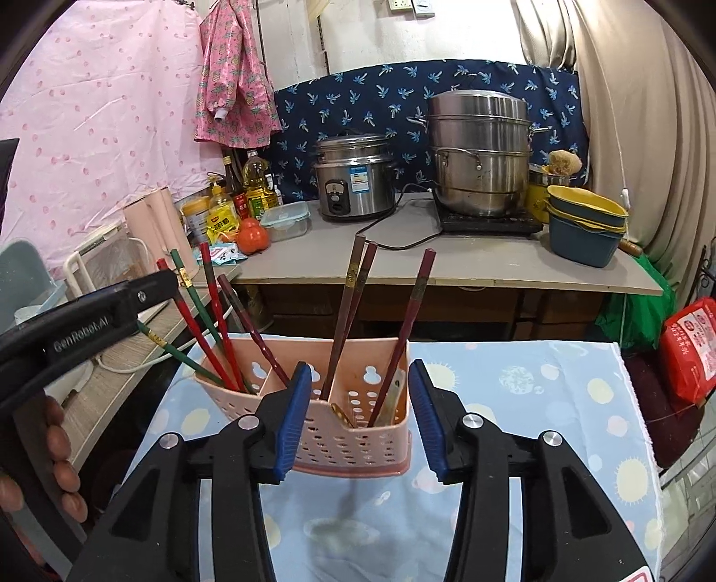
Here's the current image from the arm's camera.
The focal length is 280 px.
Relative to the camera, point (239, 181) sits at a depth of 893 mm.
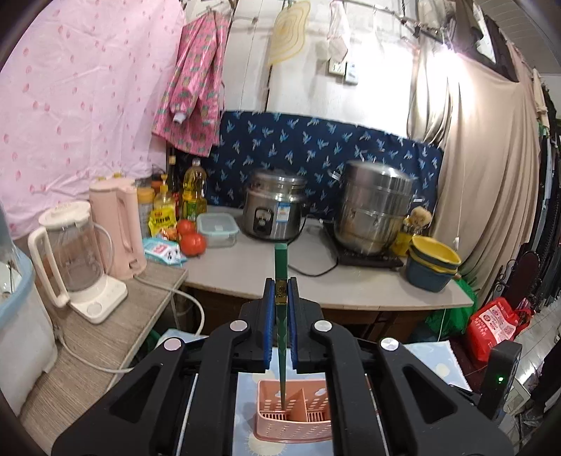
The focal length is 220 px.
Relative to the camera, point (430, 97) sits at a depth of 790 mm.
